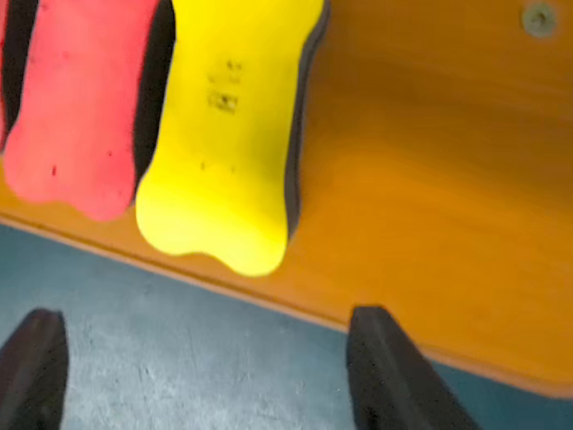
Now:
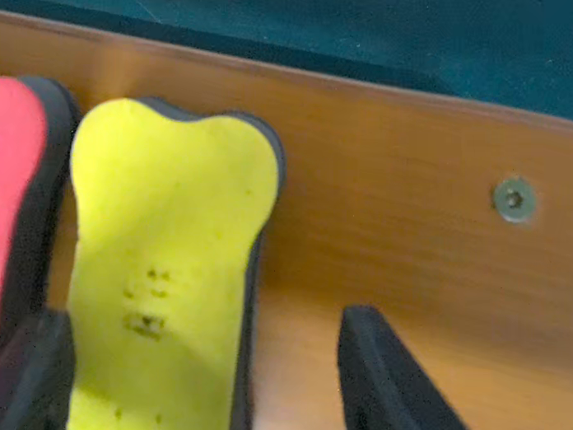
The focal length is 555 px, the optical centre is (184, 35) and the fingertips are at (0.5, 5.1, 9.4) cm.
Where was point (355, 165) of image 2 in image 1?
out of view
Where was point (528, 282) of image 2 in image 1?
[550, 83]
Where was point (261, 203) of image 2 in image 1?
[311, 12]
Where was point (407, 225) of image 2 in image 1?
[448, 42]
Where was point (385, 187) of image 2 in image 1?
[429, 13]
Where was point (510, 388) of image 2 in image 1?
[533, 166]
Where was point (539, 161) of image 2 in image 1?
out of view
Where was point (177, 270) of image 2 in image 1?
[248, 62]
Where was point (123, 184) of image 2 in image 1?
[208, 1]
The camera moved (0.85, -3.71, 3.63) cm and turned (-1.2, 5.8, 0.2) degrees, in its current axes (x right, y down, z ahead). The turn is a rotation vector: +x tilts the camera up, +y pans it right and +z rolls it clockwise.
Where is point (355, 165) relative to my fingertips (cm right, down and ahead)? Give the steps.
In image 1: out of view, so can't triangulate
Depth ≈ 11.4 cm
Right of the camera ≈ 3.5 cm
Down from the camera ≈ 2.5 cm
Offset = (right, down, depth) - fingertips = (3.5, 2.5, 11.4) - (0.5, 5.1, 9.4) = (3.0, -2.6, 2.0) cm
Would the fingertips close on that exact spot? no
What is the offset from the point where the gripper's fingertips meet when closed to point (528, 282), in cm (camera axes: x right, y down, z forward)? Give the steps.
In image 1: (550, 83)
Lens distortion: small
Corrected for the turn = (550, 83) rotated by (1.2, -5.8, -0.2) degrees = (474, 68)
Shift in y = 68 - 282 = -214 px
Pixels from centre = 68 - 35 = 33 px
Depth = (focal length * move down - pixels from centre * move ahead) / shift = (555 * (-3.71) - 33 * 3.63) / (-214) = (-2059.05 - 119.79) / (-214) = -2178.84 / (-214) = 10.2 cm
Right of the camera ≈ 6.3 cm
Down from the camera ≈ 4.2 cm
Offset = (right, down, depth) - fingertips = (6.3, 4.2, 10.2) - (0.5, 5.1, 9.4) = (5.8, -0.9, 0.8) cm
Would the fingertips close on that exact spot? no
